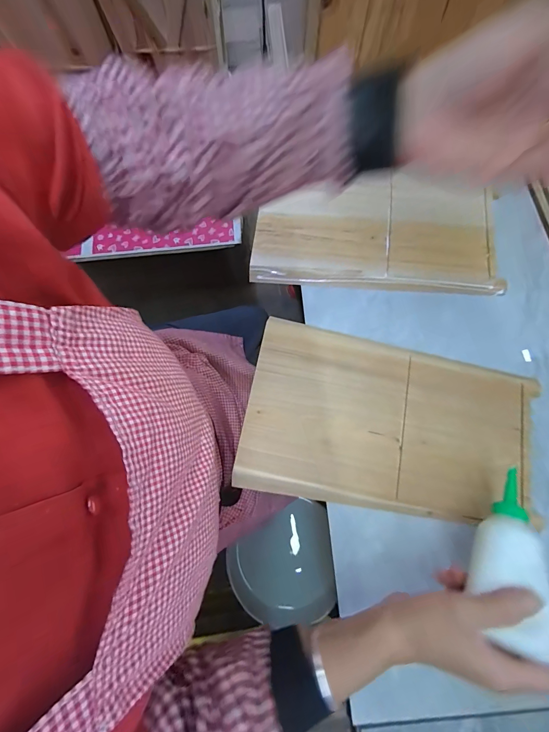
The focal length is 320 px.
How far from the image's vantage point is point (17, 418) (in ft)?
0.486

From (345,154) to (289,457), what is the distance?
0.317m

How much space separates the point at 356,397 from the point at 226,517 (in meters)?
0.260

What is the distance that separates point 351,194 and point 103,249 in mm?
663

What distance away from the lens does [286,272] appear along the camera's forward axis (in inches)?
18.85

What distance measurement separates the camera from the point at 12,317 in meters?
0.150

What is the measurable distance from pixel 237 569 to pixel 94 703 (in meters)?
0.581

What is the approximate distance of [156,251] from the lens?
0.830m

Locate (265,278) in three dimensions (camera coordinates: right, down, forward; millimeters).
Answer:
(-13, -132, 484)

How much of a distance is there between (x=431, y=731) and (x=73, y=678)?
1.312 ft

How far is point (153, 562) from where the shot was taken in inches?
7.70

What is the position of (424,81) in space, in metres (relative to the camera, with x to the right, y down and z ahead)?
(0.099, -0.187, 0.209)

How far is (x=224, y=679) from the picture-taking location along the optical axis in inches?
10.98

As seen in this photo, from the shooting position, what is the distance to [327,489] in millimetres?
393

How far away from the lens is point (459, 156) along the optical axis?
9.19 inches

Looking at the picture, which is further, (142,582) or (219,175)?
(219,175)

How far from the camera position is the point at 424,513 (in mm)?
391

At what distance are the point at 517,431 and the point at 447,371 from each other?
0.111 metres

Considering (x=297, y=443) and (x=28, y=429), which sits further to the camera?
(x=297, y=443)

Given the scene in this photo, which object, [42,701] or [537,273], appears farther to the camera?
[537,273]

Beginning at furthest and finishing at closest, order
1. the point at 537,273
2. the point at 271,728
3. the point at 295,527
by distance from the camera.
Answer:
the point at 295,527
the point at 537,273
the point at 271,728

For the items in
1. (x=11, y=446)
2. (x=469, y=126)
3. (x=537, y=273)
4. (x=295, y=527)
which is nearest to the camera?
(x=11, y=446)

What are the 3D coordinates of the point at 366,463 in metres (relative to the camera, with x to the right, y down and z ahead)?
(0.115, 0.122, 0.398)
